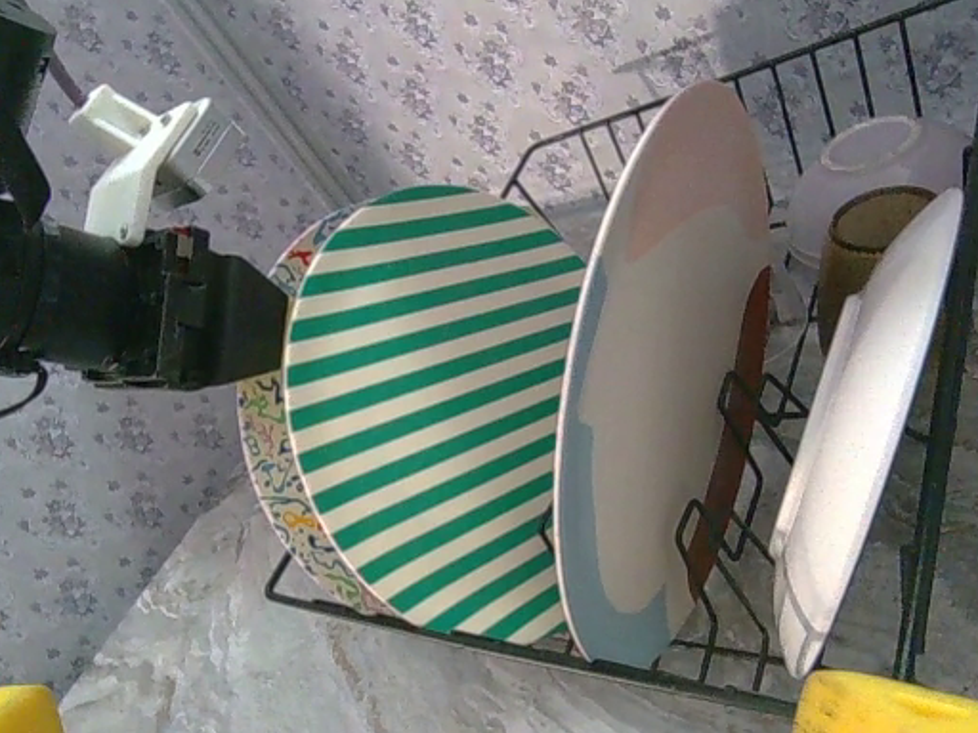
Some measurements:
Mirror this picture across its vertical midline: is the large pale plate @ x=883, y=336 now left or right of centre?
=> left
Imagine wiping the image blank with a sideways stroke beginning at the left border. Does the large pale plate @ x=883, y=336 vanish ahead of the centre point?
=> no
